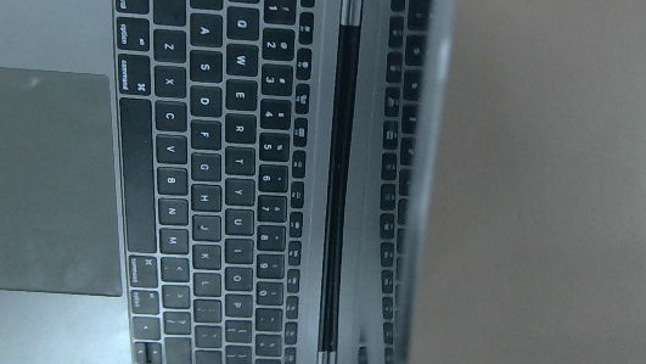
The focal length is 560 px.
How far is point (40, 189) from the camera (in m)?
0.292
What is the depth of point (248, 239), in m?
0.300
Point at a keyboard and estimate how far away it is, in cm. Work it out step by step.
Pixel: (215, 20)
Edge pixels: (122, 162), (305, 166)
Apparent size = √((305 − 122)² + (166 − 162)²) = 183 px
True size ≈ 9.2 cm
Distance = focal length × true size / apparent size = 560 × 9.2 / 183 = 28.2 cm
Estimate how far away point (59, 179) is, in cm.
28.9
